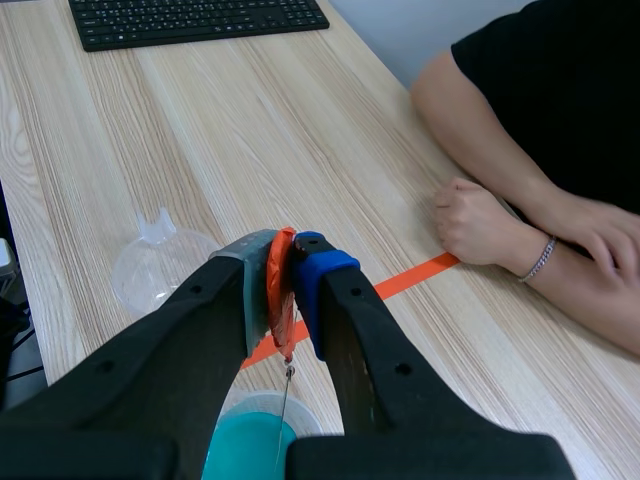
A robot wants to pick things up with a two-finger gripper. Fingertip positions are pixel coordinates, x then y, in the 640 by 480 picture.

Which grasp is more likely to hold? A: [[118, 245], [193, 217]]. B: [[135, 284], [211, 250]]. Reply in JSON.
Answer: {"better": "A", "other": "slips"}

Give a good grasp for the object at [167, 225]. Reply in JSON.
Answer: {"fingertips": [[132, 243], [185, 228]]}

